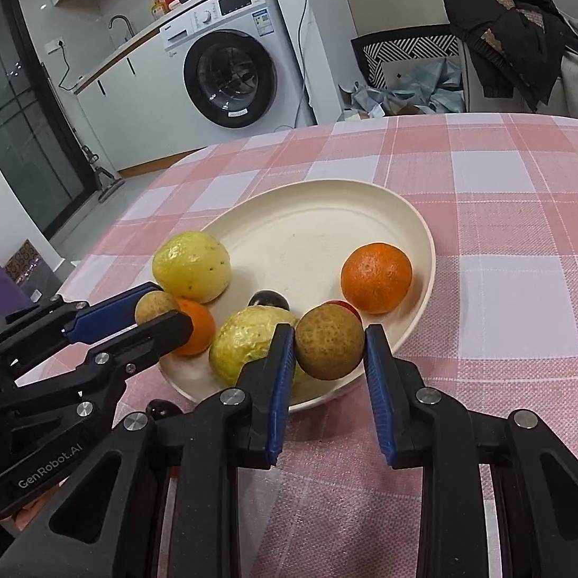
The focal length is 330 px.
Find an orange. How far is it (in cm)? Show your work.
Position in the image: (375, 277)
Endpoints: (348, 257), (404, 299)
Size in the image = sqrt((404 - 348)**2 + (299 - 257)**2) = 70 px
Actual size ~ 4.1 cm
Distance from the camera = focal length * actual size / size in the image = 330 * 4.1 / 70 = 19.3 cm
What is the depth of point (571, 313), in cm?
15.6
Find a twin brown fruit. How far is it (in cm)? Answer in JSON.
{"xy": [329, 341], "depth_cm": 10.9}
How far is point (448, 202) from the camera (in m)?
0.260
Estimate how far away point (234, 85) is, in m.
1.530
